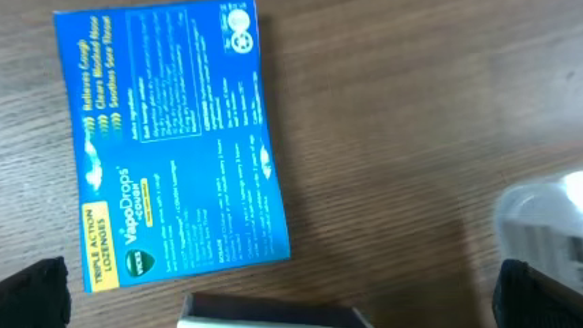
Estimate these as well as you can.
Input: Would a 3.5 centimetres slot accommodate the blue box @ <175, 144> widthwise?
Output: No.
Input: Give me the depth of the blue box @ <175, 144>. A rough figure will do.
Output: 18 centimetres.
